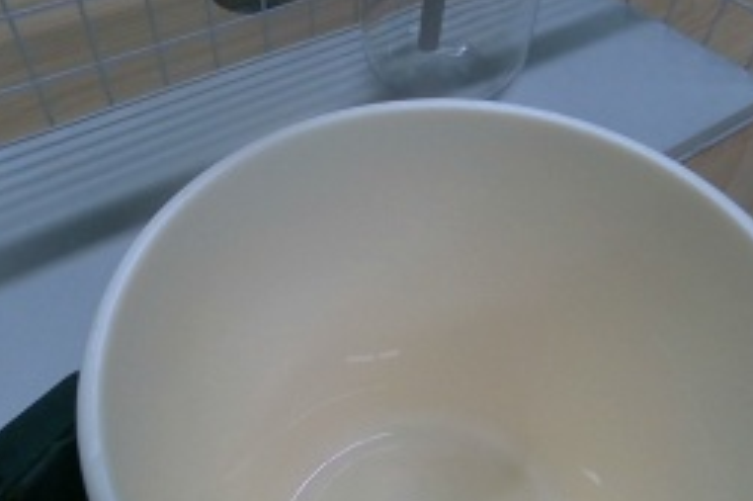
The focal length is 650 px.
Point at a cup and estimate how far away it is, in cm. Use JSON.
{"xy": [446, 40], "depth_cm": 25.2}
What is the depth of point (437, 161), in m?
0.10
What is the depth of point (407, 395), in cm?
14.0
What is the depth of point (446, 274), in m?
0.12
